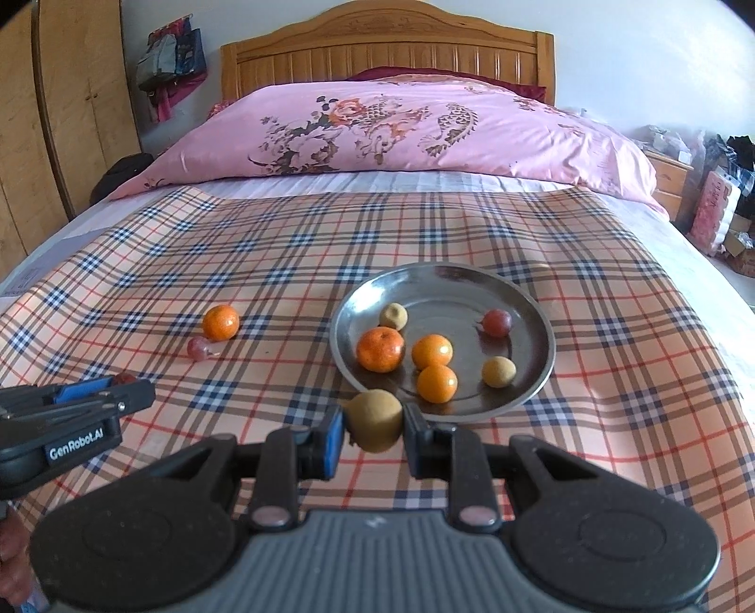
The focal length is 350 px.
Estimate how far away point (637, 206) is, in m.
0.73
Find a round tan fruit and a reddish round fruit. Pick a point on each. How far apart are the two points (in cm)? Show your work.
Round tan fruit: pixel (373, 411), depth ≈ 12.7 cm
Reddish round fruit: pixel (496, 322), depth ≈ 33.2 cm
Difference in the image plane ≈ 12.4 cm
Depth difference = 33.2 − 12.7 = 20.5 cm
Straight-line distance = √(difference in the image plane² + depth difference²) = √(12.4² + 20.5²) = 24.0 cm
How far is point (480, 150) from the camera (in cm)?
78.2
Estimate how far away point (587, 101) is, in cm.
148.1
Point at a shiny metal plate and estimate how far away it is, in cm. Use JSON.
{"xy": [447, 299], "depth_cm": 39.2}
